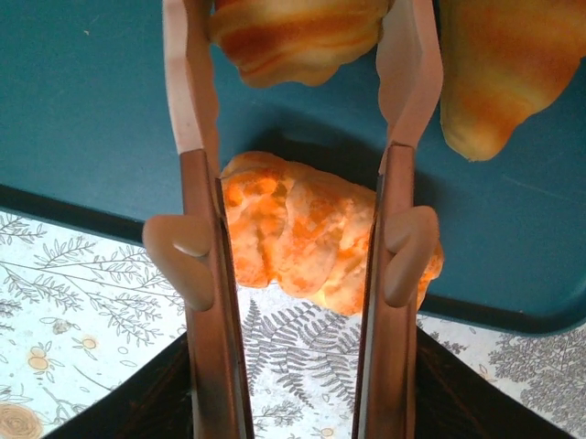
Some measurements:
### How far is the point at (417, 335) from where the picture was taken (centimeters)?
~8.5 cm.

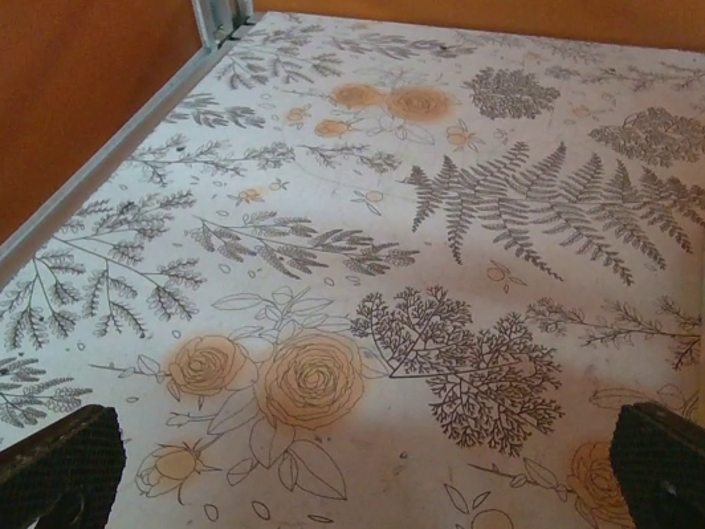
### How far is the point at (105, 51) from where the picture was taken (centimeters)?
~34.2 cm.

